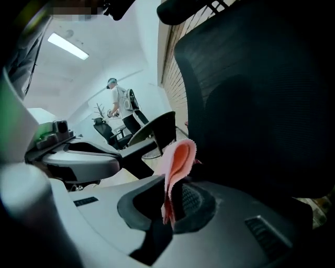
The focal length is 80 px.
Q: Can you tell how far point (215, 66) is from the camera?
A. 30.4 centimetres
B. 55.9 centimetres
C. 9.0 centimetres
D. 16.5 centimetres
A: D.
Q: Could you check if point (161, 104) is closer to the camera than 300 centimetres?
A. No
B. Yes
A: B.
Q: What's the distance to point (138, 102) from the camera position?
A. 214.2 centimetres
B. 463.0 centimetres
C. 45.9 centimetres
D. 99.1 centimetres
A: A.
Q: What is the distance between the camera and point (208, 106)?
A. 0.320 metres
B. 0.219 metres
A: B.
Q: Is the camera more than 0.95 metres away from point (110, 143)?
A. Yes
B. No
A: A.
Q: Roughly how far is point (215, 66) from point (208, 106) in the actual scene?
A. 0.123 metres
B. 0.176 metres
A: A.
